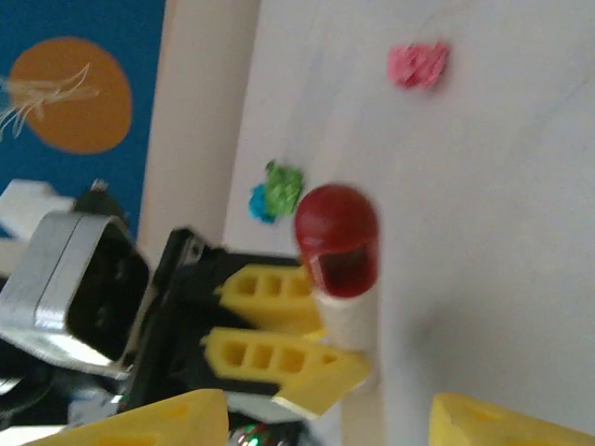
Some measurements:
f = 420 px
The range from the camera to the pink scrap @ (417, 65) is 32.1 centimeters.
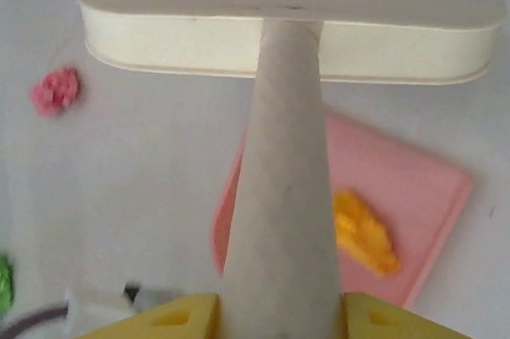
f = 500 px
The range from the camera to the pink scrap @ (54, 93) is 43.4 centimeters.
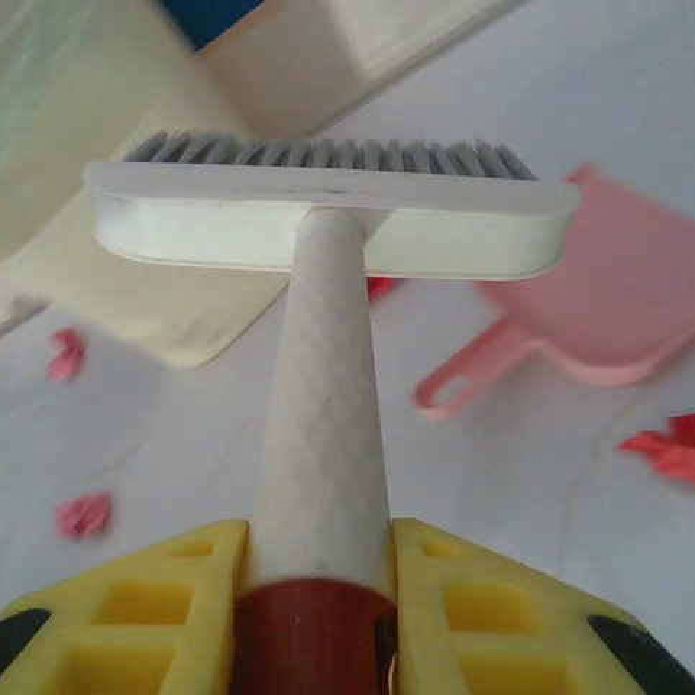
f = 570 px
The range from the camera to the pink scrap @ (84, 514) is 49.3 centimeters.
